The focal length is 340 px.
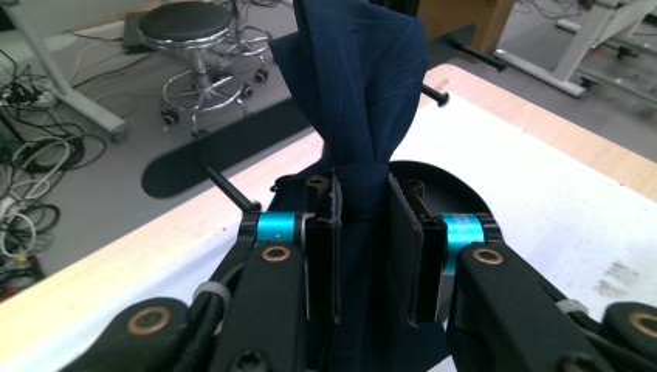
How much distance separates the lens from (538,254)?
1.117ft

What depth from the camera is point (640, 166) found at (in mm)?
464

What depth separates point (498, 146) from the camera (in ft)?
1.469

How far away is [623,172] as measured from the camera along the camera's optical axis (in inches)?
17.88

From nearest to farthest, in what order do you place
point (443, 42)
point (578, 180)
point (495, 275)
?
point (495, 275) < point (443, 42) < point (578, 180)

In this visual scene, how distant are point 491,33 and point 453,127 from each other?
170.1 centimetres

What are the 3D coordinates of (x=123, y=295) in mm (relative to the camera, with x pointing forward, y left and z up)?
(296, 182, -97)

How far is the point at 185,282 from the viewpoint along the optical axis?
1.003ft

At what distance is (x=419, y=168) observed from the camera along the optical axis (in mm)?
379

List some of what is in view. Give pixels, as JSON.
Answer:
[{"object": "dark blue cloth", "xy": [364, 93]}]

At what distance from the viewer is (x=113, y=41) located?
6.351 feet

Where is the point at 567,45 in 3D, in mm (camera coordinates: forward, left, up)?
(2137, -1533, 900)

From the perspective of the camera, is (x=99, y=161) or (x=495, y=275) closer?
(x=495, y=275)

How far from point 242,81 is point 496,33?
1422 millimetres

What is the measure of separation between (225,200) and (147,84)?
5.163 feet

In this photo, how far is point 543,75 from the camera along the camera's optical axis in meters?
1.836

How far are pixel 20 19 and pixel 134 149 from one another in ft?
1.900

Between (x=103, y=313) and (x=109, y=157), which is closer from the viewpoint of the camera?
(x=103, y=313)
